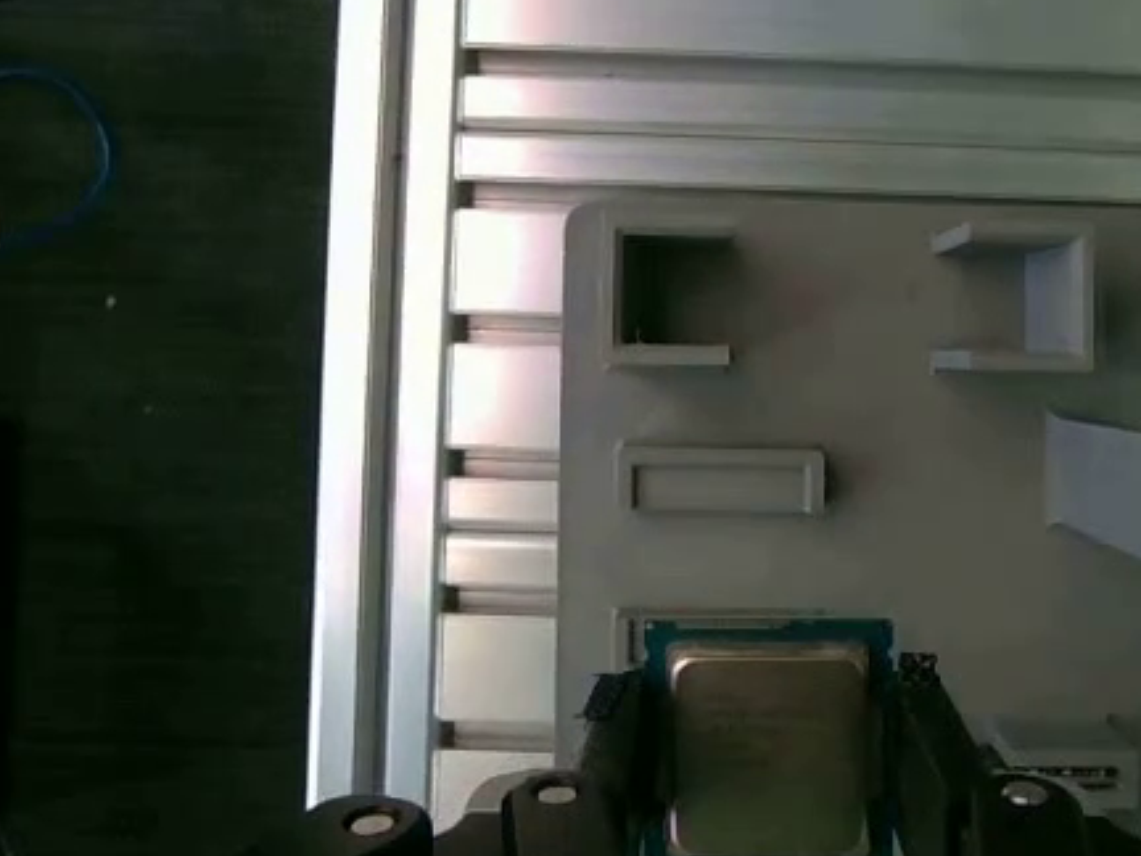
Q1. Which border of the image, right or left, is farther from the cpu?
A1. left

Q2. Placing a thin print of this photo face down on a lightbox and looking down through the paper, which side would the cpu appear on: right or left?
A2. left

